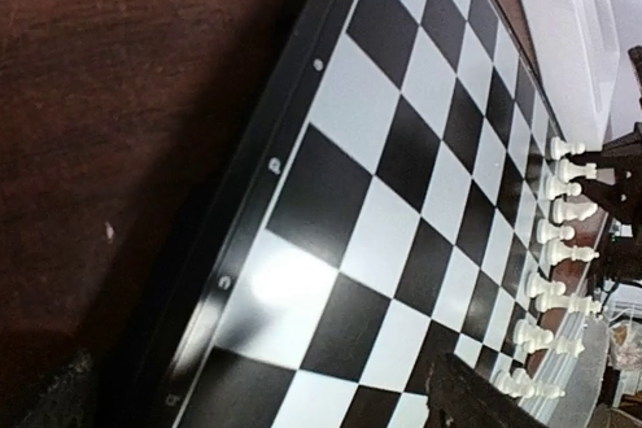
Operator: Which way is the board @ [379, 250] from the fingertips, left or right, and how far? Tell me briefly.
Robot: About 4 centimetres right, I think.
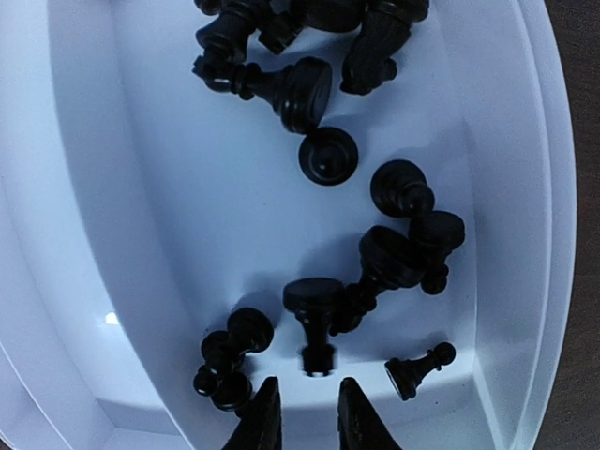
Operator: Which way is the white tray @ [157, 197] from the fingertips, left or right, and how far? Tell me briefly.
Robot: About 5 centimetres left, I think.
